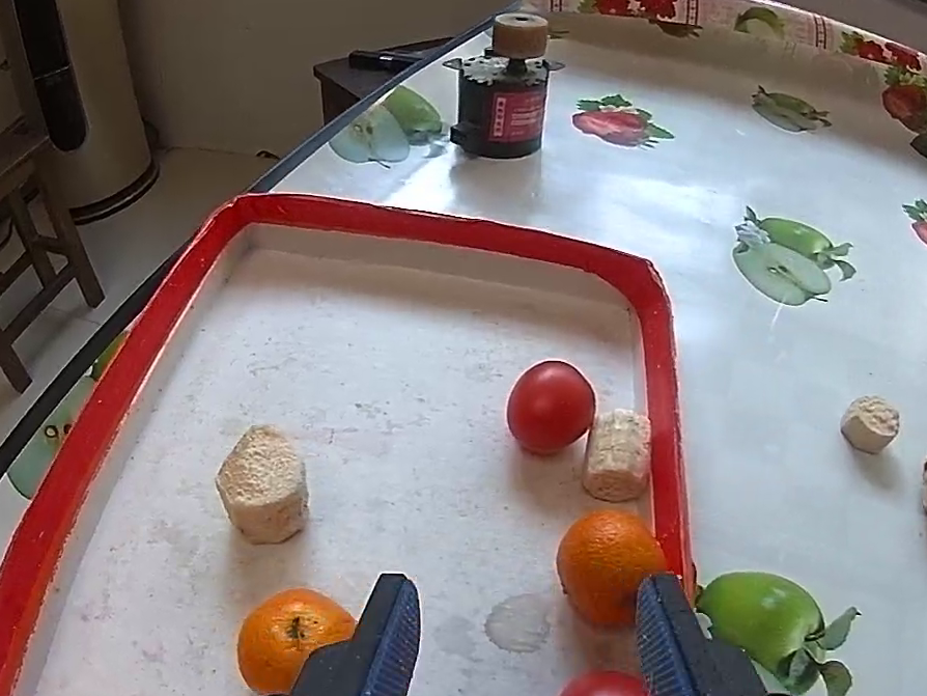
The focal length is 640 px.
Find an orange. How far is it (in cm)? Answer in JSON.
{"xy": [607, 552], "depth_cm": 18.3}
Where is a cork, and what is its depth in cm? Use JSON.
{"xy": [520, 32], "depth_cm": 33.0}
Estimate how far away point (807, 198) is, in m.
0.403
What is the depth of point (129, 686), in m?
0.160
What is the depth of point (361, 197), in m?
0.339
